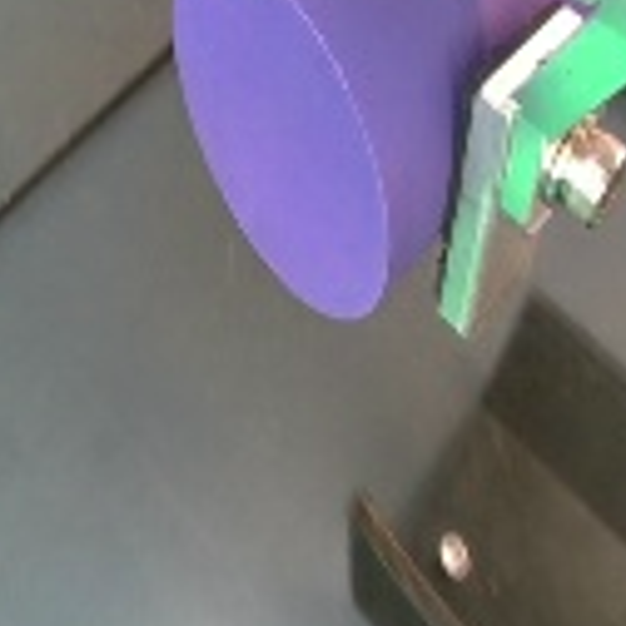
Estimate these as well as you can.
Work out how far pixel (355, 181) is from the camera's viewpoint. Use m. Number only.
0.116
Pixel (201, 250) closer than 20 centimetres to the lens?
No.
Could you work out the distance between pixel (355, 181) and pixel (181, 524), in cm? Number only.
20.7
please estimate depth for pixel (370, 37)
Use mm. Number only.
111
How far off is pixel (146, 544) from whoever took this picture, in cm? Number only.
29.7
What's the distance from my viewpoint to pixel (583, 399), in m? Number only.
0.282
